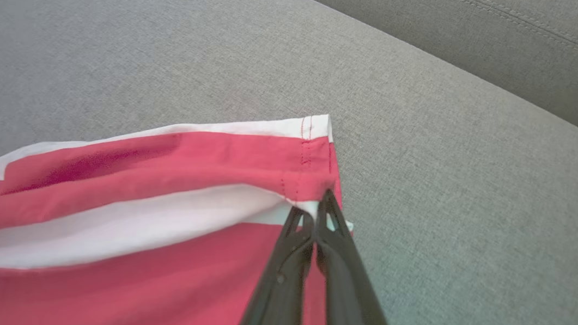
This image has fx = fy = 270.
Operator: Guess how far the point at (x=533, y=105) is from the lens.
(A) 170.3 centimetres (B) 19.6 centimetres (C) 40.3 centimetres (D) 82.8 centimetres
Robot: (B) 19.6 centimetres
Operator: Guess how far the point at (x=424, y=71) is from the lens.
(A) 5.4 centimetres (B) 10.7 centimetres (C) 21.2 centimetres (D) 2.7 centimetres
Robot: (C) 21.2 centimetres
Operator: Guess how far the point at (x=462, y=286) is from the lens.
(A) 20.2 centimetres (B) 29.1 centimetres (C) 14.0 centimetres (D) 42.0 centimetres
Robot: (C) 14.0 centimetres
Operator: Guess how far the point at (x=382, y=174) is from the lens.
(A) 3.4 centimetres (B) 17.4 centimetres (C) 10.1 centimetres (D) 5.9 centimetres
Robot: (B) 17.4 centimetres
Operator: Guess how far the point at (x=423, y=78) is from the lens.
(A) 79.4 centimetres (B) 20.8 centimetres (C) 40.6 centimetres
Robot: (B) 20.8 centimetres
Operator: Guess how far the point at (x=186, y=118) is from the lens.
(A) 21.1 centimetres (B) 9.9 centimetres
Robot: (A) 21.1 centimetres
